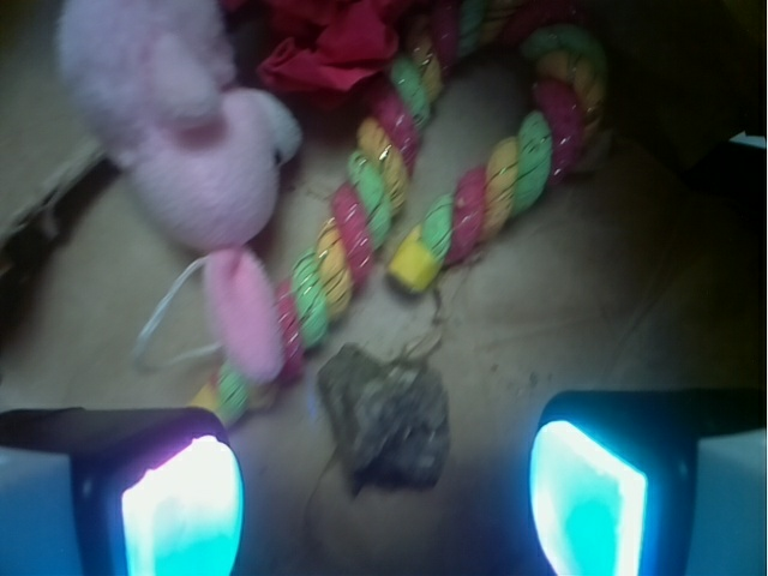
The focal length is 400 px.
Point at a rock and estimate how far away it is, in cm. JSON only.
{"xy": [388, 408], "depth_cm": 8.6}
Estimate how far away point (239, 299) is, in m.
0.088
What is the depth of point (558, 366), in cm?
11.7
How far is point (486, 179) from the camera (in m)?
0.097
